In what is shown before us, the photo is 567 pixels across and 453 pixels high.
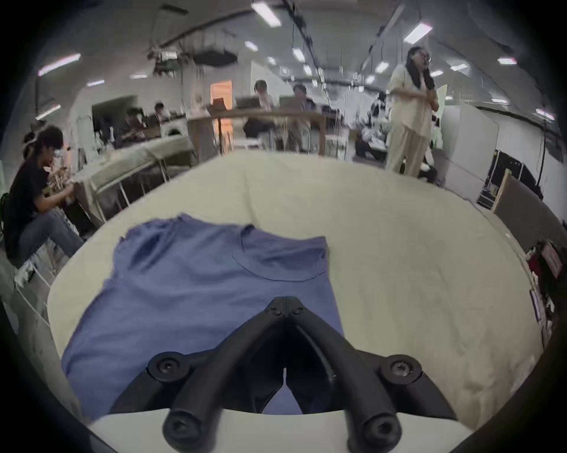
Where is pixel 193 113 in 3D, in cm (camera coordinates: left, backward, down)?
(115.5, -162.9, -145.6)

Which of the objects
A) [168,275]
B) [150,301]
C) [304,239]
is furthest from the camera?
[304,239]

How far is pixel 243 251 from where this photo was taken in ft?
0.859

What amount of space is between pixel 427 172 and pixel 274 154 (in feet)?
8.834

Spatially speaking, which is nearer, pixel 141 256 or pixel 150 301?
pixel 150 301

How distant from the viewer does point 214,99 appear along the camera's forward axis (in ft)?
16.438

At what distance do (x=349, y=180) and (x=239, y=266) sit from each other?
20.23 inches

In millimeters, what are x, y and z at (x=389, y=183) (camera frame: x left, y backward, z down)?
(-445, -604, -181)

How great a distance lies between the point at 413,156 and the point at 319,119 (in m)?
0.934

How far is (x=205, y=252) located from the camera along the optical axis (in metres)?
0.254

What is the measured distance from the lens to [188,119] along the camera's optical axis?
155.1 cm

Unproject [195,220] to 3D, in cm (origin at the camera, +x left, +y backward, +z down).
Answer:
(17.4, -30.3, -1.2)

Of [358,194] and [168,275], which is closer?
[168,275]

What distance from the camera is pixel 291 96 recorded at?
5.032 feet

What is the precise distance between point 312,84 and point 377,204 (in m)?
7.845

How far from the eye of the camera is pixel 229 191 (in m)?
0.458

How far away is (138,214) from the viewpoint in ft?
1.166

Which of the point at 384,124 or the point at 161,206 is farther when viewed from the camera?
the point at 384,124

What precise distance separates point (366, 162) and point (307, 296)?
10.658ft

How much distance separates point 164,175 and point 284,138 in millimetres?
1555

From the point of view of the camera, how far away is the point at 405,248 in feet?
0.974

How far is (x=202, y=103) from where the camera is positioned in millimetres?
5103

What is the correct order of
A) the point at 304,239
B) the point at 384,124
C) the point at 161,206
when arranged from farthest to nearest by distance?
the point at 384,124, the point at 161,206, the point at 304,239
